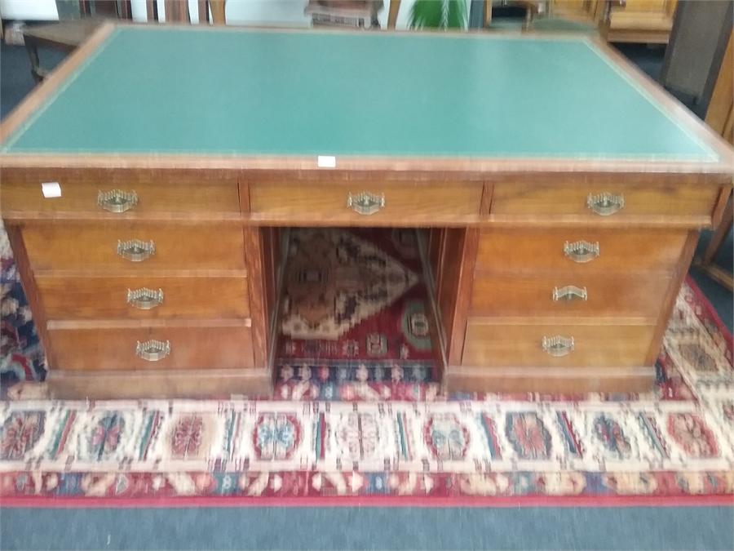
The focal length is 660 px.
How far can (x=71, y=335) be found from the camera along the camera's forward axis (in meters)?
1.54

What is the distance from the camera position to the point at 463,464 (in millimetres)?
1535

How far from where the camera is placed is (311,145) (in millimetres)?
1324

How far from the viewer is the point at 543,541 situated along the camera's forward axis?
139 centimetres

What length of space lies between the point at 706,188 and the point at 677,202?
61 millimetres

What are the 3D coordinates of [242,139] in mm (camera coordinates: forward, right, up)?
(1347, -255, 280)

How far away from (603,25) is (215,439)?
2.34 m

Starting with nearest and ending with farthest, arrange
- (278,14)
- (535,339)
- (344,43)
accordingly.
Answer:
(535,339) → (344,43) → (278,14)

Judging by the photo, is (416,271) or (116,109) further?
(416,271)

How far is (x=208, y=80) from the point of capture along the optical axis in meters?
1.65

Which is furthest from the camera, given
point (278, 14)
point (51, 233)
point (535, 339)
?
point (278, 14)

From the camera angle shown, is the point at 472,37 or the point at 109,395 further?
the point at 472,37

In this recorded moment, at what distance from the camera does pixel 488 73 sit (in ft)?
5.80

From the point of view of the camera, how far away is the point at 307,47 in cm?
193

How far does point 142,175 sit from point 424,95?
2.31ft

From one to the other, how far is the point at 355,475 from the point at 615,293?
0.74 metres

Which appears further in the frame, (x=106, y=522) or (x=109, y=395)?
(x=109, y=395)

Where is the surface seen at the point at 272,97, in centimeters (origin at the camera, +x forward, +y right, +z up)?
(155, -22, 42)

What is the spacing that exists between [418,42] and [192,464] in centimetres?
138

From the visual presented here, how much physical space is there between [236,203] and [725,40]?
2.69 m

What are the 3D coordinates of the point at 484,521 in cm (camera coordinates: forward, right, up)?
(142, 25, -53)

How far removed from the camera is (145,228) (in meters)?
1.38

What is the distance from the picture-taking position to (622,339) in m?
1.64
